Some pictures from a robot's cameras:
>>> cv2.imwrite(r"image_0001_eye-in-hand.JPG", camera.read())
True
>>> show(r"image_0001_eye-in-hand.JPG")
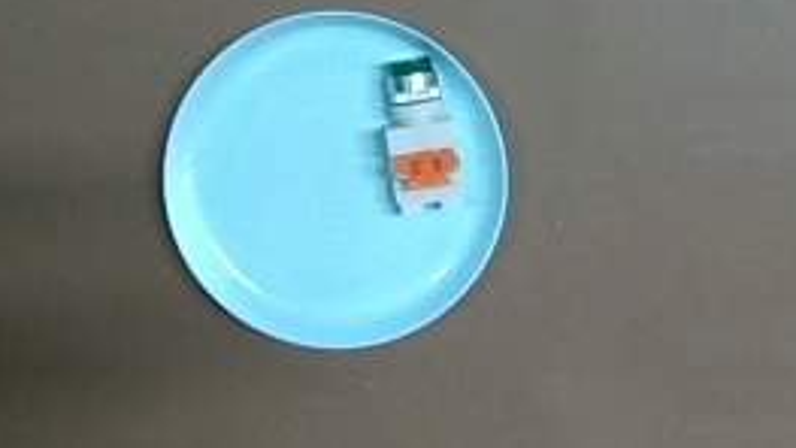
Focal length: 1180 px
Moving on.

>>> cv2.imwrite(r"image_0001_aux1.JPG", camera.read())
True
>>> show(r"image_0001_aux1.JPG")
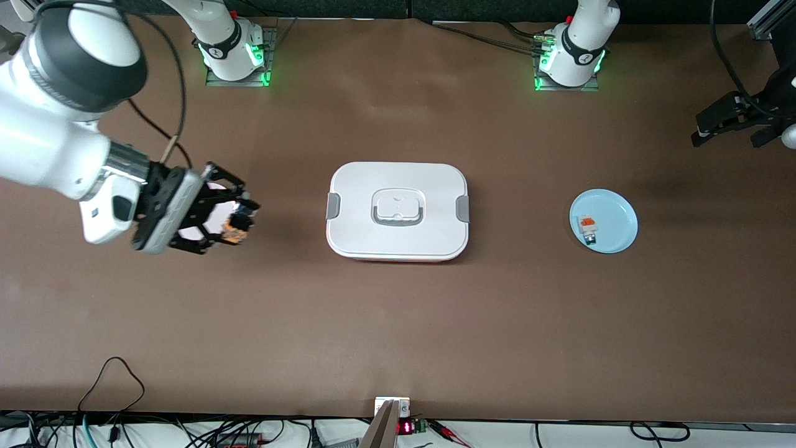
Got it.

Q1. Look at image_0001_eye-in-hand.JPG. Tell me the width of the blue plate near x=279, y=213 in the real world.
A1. approximately 18.7 cm

